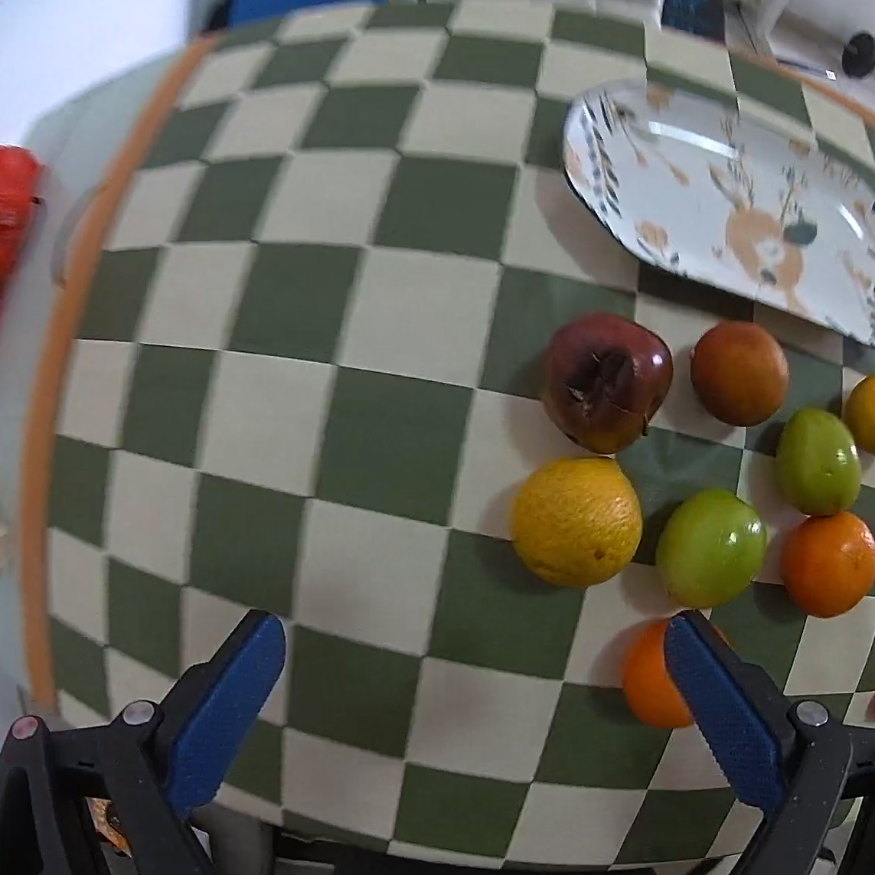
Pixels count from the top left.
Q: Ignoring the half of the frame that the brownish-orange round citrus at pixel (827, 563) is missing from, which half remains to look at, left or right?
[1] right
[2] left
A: 1
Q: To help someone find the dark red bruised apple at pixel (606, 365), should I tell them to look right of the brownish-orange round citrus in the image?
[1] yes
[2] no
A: 2
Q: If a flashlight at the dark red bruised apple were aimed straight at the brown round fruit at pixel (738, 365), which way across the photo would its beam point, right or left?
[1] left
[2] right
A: 2
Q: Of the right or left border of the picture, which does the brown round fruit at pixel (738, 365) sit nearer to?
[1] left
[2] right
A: 2
